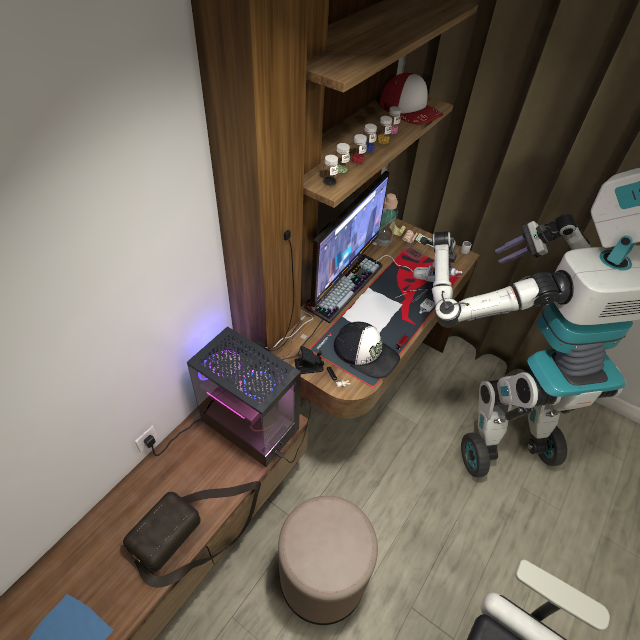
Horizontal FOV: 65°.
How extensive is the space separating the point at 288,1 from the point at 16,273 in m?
0.868

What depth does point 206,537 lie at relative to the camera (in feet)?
5.616

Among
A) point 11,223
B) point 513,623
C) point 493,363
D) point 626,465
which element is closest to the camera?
point 11,223

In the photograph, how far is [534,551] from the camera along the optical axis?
7.268ft

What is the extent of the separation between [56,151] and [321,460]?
184.4 cm

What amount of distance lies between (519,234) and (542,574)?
1.458 meters

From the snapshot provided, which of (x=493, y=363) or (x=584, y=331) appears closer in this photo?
(x=584, y=331)

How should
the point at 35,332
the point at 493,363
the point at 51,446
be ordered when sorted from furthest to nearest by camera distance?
1. the point at 493,363
2. the point at 51,446
3. the point at 35,332

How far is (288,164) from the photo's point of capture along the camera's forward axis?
1.458 meters

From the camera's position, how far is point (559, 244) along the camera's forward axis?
2267 millimetres

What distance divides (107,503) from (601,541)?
211.5 cm

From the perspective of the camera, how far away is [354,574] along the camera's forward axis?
1.725m

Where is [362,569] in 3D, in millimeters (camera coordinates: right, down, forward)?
(148, 869, 1738)

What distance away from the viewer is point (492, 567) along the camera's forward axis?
216.2cm

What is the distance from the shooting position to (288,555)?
1757 millimetres

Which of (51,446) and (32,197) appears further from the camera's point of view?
(51,446)

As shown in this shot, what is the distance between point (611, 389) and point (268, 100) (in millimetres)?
1562

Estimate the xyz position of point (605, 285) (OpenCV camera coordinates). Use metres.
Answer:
(0.894, -0.108, 1.562)

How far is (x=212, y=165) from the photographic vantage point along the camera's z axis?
1.453m

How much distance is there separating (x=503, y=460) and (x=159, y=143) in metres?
2.151

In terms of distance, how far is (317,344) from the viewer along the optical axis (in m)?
1.978

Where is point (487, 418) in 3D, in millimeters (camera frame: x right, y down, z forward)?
(761, 447, 2267)

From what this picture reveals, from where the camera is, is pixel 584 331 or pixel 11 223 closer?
pixel 11 223
